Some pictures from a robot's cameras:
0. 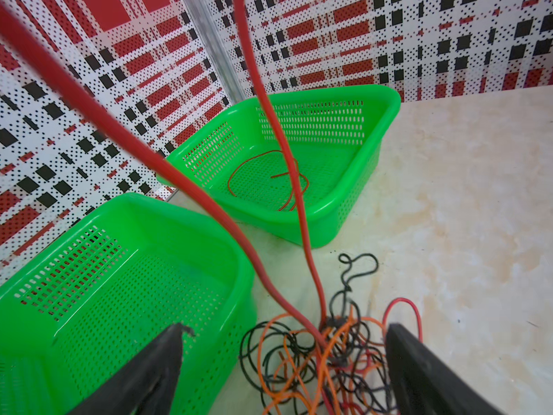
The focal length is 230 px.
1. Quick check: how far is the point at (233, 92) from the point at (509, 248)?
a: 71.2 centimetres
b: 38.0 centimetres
a: 71.2 centimetres
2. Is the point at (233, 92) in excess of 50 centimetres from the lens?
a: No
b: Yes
b: Yes
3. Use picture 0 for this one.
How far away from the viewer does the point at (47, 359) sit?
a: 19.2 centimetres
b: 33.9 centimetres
b: 33.9 centimetres
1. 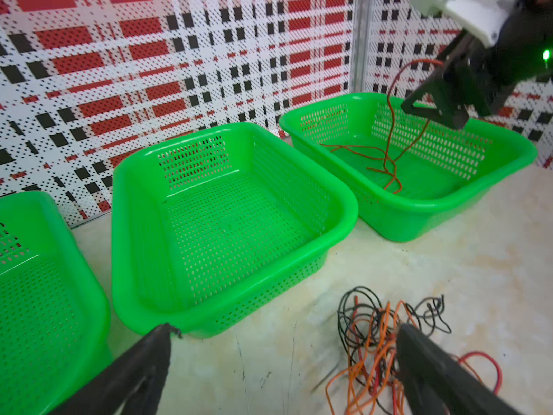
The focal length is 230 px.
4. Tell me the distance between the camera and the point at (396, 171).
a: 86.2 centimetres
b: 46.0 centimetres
b: 46.0 centimetres
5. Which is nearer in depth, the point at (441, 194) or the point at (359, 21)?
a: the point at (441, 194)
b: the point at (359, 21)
a: the point at (441, 194)
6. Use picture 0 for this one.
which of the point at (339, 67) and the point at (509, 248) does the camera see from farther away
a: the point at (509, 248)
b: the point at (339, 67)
b: the point at (339, 67)
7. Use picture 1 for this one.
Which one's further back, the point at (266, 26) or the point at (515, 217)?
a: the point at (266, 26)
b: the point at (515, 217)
a: the point at (266, 26)
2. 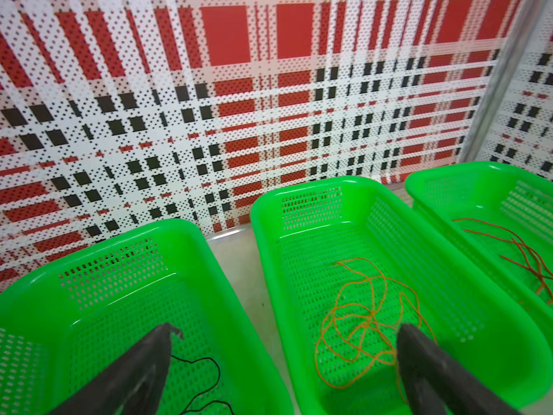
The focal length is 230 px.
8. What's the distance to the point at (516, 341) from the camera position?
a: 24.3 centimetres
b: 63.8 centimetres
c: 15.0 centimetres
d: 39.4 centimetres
a: 24.3 centimetres
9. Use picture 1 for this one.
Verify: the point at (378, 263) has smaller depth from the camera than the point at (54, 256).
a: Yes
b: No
a: Yes
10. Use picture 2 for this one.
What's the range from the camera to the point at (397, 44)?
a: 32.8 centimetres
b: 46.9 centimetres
b: 46.9 centimetres
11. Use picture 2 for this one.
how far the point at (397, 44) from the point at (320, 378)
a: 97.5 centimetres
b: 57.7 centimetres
b: 57.7 centimetres
